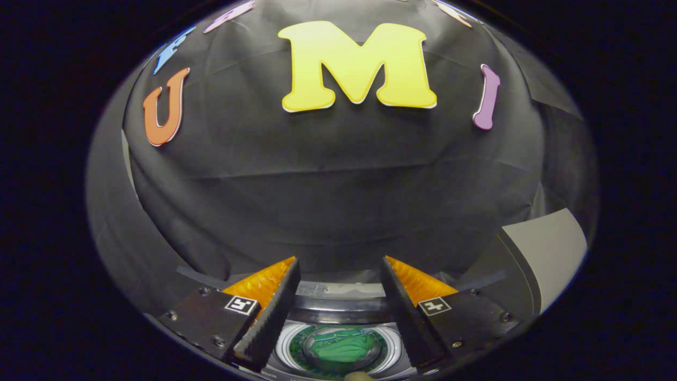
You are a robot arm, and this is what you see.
### The small square marker tag near [241, 305] — depth? Report lengths in inches. Reply in plain English.
The small square marker tag near [241, 305] is at a depth of 2.3 in.

### distance camera the point at [243, 179]
Report lengths in inches. Reply in plain English.
The point at [243, 179] appears at a camera distance of 17.9 in.

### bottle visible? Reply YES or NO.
NO.

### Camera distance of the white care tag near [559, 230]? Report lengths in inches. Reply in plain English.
I don't see the white care tag anywhere in the frame.

### What's the camera's distance to the point at [384, 139]? Report lengths in inches. Reply in plain English.
The camera sees the point at [384, 139] at a depth of 16.1 in.

